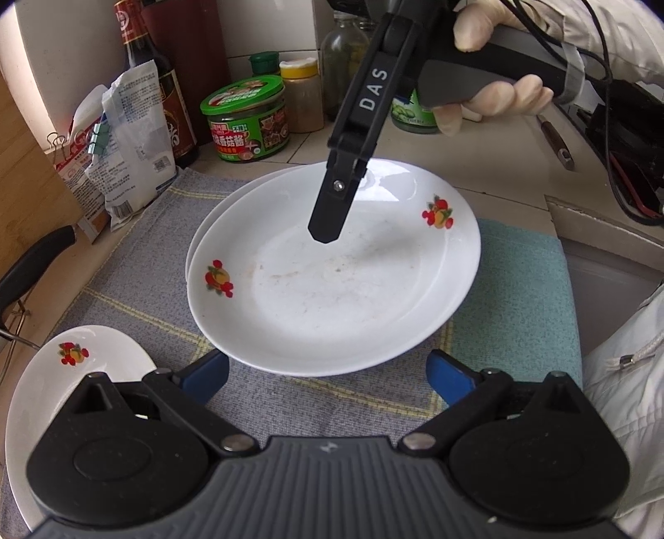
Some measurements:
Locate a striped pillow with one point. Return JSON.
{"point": null}
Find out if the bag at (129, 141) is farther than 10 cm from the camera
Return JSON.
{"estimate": true}
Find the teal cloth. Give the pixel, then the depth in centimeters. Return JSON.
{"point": [518, 290], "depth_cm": 20.7}
